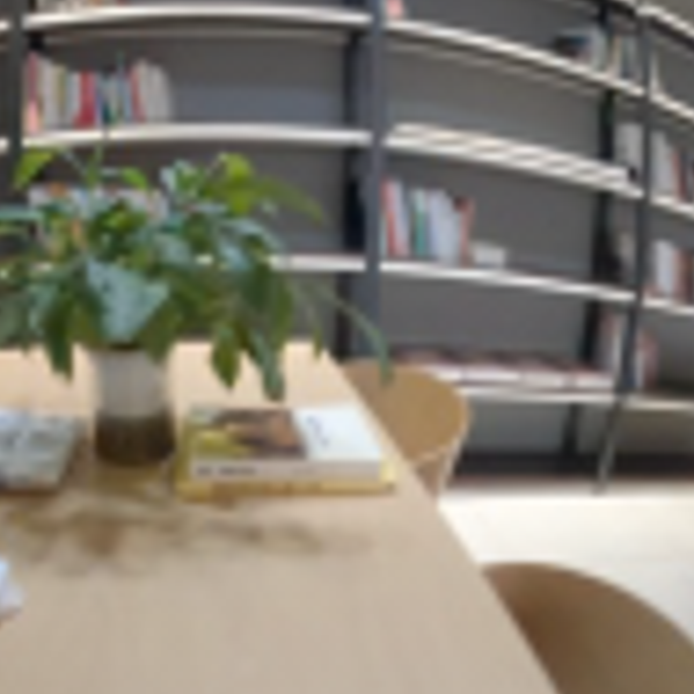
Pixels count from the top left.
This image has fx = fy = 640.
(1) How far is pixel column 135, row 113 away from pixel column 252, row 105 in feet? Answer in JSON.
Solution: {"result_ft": 1.4}
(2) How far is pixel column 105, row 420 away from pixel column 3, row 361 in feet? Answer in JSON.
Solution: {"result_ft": 1.7}
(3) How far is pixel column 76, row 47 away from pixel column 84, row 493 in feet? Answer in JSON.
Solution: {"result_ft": 6.3}
